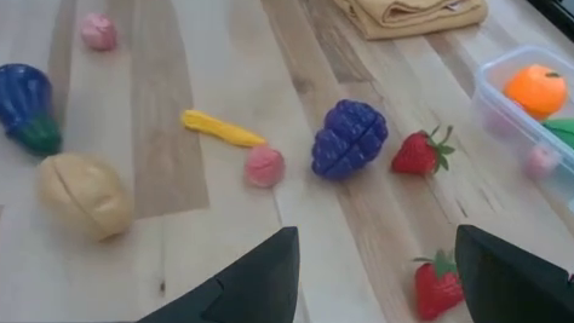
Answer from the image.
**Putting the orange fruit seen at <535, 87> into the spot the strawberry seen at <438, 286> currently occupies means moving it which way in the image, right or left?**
left

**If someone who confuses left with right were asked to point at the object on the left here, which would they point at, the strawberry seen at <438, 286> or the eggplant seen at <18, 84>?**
the strawberry

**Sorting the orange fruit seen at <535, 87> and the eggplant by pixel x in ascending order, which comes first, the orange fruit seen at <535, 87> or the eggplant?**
the eggplant

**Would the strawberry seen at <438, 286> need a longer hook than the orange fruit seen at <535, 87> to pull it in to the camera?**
no

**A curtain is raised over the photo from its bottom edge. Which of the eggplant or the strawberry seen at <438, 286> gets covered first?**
the strawberry

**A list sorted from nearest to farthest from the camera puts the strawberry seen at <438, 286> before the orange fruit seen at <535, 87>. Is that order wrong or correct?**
correct

